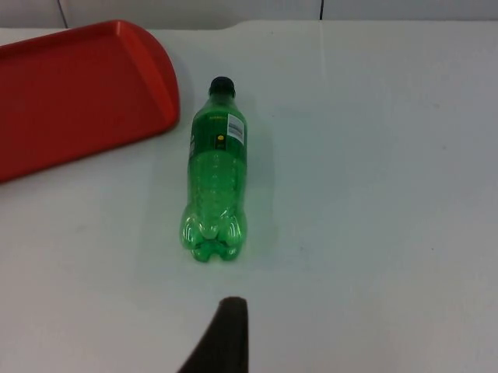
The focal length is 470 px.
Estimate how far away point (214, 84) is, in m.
0.57
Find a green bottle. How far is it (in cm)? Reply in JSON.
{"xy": [213, 221], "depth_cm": 42.5}
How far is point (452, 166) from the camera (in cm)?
53.1
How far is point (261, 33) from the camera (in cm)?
70.9
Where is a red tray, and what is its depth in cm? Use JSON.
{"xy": [89, 89], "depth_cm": 62.1}
